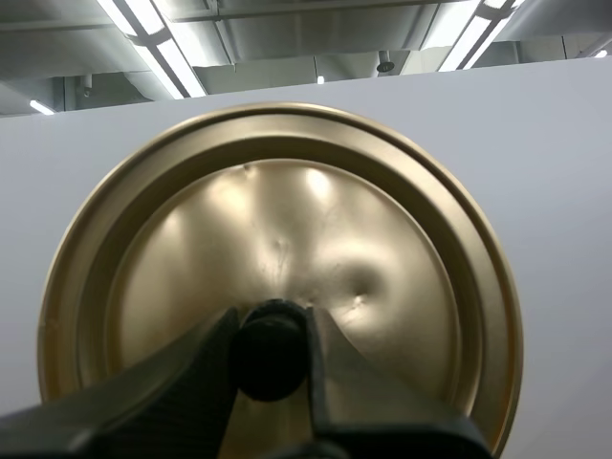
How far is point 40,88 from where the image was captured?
10.288 feet

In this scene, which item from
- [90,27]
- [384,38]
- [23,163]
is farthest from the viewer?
[384,38]

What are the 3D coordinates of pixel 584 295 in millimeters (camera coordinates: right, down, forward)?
(353, 86, 478)

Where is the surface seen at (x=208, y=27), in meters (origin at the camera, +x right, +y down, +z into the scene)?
(-0.614, -1.190, 2.178)

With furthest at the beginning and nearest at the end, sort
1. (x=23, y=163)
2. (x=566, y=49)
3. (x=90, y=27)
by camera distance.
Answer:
(x=566, y=49) → (x=90, y=27) → (x=23, y=163)

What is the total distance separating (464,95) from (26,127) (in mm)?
605

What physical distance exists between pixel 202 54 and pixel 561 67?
2.38 m

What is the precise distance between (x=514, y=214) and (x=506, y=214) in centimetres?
1.2

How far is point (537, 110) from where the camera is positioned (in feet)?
1.68

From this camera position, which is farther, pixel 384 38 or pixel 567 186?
pixel 384 38

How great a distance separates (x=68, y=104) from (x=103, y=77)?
0.43m

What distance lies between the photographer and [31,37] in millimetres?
2140

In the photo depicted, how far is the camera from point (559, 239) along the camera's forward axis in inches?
19.09

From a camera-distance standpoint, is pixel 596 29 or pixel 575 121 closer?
pixel 575 121

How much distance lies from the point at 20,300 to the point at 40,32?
236.1 centimetres

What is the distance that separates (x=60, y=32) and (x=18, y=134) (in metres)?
2.17

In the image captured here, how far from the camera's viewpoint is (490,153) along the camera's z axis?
0.50m

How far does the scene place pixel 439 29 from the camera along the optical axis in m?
2.37

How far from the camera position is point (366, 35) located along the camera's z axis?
2381mm

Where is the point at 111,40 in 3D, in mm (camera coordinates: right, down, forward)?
(-1212, -1133, 2214)

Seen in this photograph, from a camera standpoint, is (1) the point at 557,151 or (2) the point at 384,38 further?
(2) the point at 384,38

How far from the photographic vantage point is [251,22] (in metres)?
2.17

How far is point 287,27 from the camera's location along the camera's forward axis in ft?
7.33
